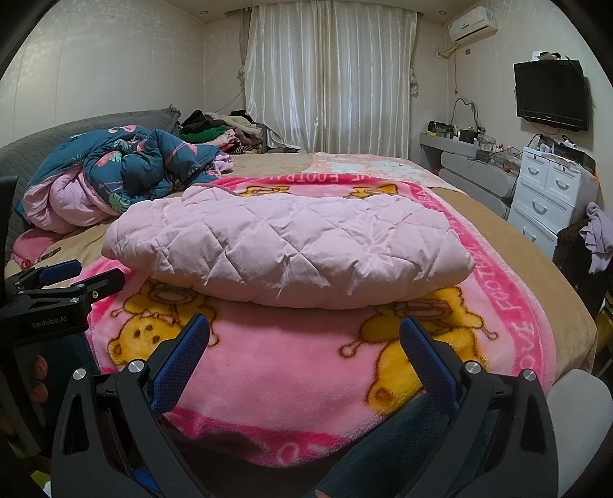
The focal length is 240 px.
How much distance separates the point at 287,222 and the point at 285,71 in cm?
293.9

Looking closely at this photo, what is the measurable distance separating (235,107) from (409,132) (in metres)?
2.28

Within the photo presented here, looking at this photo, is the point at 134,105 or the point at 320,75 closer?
the point at 134,105

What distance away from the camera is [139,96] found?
144.5 centimetres

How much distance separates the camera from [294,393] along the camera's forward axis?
0.740 ft

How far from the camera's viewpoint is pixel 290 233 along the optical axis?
306 millimetres

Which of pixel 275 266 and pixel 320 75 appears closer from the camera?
pixel 275 266

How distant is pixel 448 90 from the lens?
7.014 feet

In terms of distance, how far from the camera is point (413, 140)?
2.60 meters

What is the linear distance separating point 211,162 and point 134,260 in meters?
0.97

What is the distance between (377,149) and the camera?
2.73m

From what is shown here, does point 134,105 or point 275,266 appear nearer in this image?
point 275,266

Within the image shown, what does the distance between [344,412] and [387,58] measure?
10.821 ft

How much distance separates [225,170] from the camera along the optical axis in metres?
1.23

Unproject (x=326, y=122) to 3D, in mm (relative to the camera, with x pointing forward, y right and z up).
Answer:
(2563, 261, 1581)

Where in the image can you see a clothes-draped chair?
(590, 245)

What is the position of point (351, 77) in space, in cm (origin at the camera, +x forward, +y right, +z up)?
(225.0, 56.2, 211.4)

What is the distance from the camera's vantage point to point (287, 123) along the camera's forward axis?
8.735 feet
